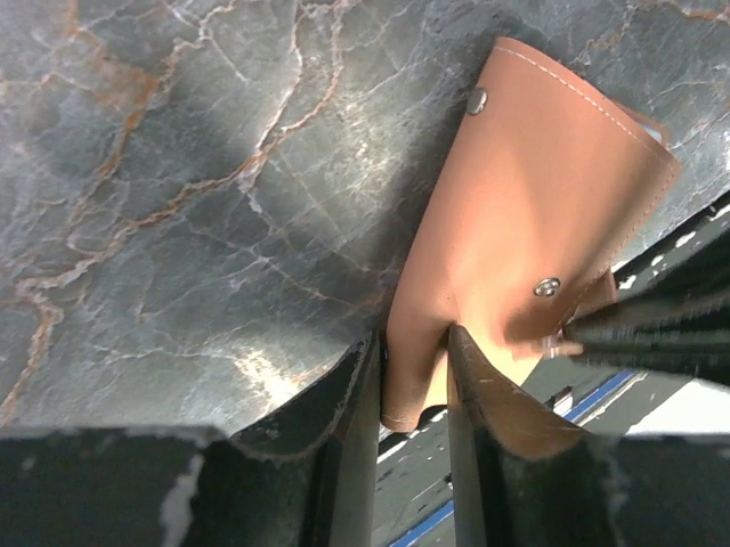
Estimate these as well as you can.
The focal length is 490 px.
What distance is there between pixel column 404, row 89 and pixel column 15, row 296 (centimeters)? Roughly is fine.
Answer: 9 cm
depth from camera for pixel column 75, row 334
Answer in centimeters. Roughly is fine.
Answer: 12 cm
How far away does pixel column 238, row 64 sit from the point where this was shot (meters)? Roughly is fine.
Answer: 0.10 m
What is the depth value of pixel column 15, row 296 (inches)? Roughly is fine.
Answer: 4 in
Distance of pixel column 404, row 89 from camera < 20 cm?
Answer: yes
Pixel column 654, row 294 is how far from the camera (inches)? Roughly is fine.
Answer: 5 in
